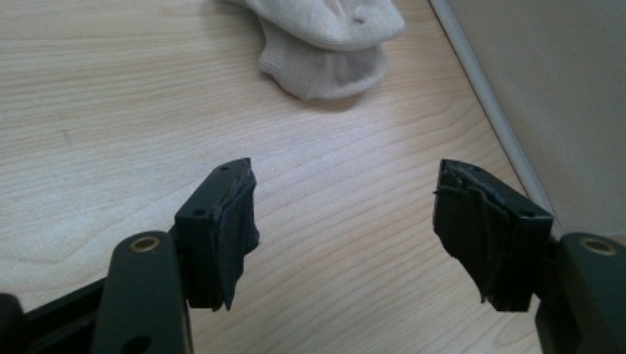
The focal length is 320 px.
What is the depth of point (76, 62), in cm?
14.6
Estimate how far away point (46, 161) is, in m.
0.131
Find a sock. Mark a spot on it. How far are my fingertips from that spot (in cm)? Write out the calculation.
Where the fingertips would meet: pixel (341, 182), depth ≈ 11.2 cm
Sock: pixel (316, 73), depth ≈ 16.1 cm
Forward = object depth − fingertip depth = 16.1 − 11.2 = 4.9 cm
Right of the fingertips ≈ -0.8 cm
Down from the fingertips ≈ -5.4 cm
Total distance = √(forward² + right² + down²) = √(4.9² + (-0.8)² + (-5.4)²) = 7.3 cm
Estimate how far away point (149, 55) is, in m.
0.157
